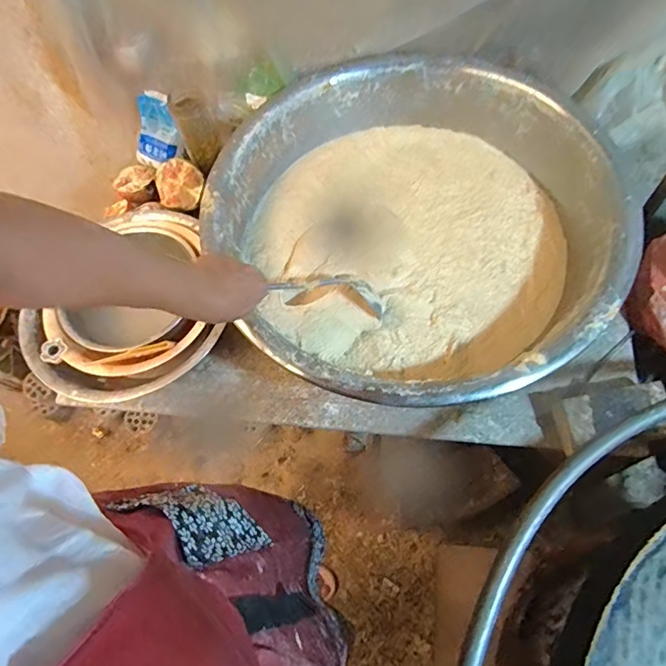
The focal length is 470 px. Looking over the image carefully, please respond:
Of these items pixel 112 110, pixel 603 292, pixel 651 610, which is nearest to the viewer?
pixel 651 610

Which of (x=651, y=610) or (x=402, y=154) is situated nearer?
(x=651, y=610)

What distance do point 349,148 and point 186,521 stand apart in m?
0.674

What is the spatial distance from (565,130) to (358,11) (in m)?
0.366

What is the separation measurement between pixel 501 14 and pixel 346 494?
1.119 meters

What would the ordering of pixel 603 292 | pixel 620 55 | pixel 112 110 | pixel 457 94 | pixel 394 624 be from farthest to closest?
pixel 394 624, pixel 112 110, pixel 457 94, pixel 620 55, pixel 603 292

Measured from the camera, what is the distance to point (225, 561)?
448 mm

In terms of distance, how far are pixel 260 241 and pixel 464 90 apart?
17.15 inches

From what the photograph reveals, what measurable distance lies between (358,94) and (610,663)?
0.831m

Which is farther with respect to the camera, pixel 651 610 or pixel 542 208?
pixel 542 208

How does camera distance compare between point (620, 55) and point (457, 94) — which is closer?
point (620, 55)

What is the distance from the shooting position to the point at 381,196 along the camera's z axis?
2.631 ft

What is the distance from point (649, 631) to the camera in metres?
0.409

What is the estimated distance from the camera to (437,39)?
785mm

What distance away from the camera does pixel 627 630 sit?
411 millimetres

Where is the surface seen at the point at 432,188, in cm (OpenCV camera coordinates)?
(17.2, -24.9, 80.1)

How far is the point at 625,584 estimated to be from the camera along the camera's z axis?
1.405 ft

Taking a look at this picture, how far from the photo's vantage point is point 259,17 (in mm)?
738

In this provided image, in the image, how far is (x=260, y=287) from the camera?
0.536 meters

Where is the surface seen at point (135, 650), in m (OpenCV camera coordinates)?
(-0.084, 0.135, 0.199)

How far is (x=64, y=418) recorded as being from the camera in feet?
4.631

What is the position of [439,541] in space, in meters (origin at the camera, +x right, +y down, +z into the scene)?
(0.274, 0.538, 1.202)

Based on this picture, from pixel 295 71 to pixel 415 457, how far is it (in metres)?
0.957
